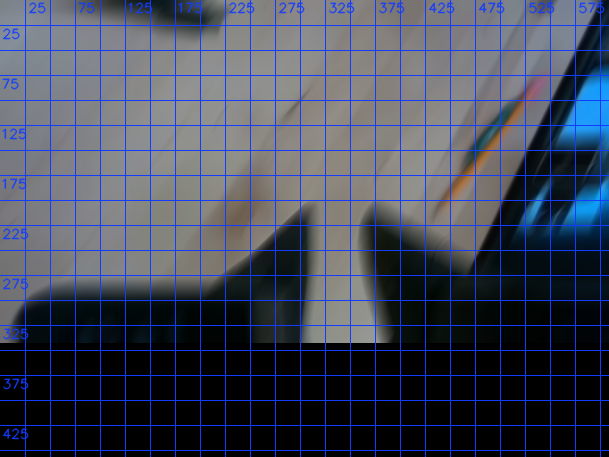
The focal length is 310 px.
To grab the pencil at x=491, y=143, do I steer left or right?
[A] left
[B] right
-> [B]
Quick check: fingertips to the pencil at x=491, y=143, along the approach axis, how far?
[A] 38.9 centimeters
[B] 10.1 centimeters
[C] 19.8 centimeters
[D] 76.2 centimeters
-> [C]
